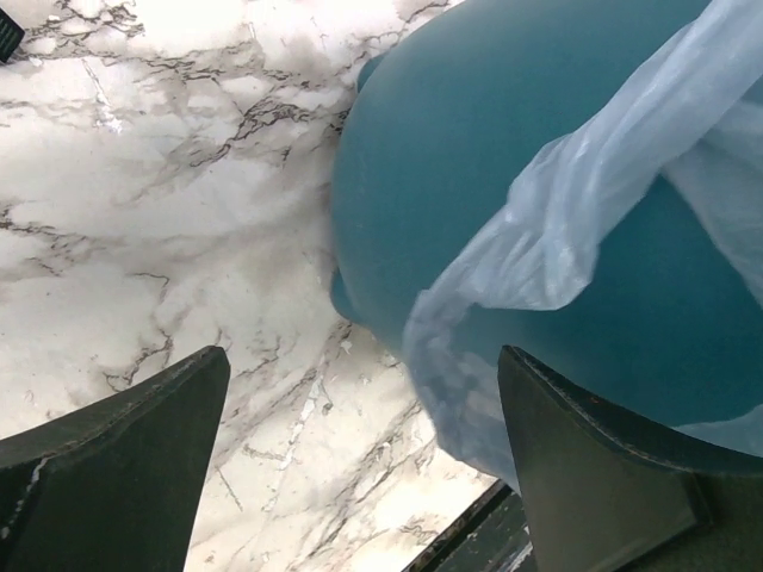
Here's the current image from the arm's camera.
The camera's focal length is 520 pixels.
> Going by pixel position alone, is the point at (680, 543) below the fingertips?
Yes.
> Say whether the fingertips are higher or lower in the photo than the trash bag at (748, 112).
The fingertips are lower in the photo.
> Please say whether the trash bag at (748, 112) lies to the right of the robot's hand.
yes
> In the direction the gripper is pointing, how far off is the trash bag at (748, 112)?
0.5 centimeters in the pointing direction.
